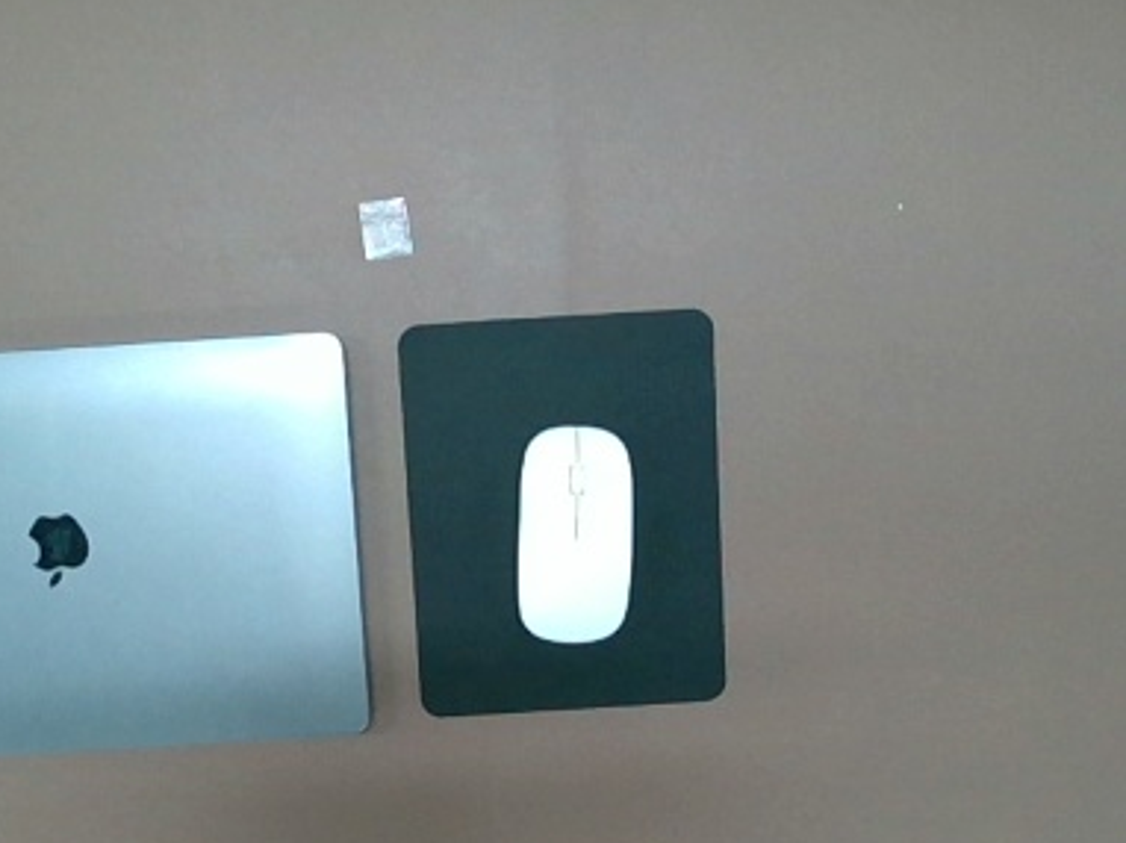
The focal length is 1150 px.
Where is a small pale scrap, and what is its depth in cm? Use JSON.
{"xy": [384, 219], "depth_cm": 58.5}
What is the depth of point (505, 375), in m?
0.594
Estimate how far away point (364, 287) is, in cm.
58.8
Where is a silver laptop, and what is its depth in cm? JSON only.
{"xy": [45, 549], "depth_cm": 59.4}
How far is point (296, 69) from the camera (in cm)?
57.6
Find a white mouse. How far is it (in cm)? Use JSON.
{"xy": [576, 470], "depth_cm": 59.8}
